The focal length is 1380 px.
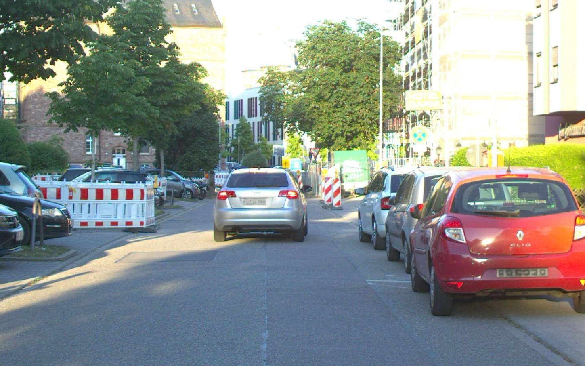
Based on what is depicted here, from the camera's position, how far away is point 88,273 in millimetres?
20036

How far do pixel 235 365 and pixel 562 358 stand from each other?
2.79m

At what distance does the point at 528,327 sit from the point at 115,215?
19.0 metres

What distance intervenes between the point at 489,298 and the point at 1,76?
12.4 metres

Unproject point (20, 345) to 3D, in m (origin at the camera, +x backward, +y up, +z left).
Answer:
(-12.17, -1.42, 2.39)

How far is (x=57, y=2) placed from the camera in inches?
853

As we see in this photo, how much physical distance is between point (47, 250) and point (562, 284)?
11.2m

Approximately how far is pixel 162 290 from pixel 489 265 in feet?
16.4

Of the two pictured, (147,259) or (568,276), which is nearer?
(568,276)

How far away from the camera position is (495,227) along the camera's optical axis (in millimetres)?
13639

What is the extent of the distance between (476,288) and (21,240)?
856cm

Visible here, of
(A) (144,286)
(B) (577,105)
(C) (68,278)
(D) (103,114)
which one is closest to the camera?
(A) (144,286)

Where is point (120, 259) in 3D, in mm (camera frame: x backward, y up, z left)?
(-22959, -1262, 2845)

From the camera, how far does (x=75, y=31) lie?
21978mm

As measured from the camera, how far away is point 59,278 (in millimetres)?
19335

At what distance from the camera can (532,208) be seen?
542 inches

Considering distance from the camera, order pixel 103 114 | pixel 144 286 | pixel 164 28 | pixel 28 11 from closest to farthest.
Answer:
pixel 144 286 < pixel 28 11 < pixel 103 114 < pixel 164 28

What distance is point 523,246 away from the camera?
44.5 ft

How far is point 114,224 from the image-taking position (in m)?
31.3

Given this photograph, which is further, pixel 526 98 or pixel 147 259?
pixel 526 98

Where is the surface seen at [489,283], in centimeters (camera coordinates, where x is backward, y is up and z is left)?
(-1353, -98, -193)

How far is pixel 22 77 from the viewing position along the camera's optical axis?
24094 mm
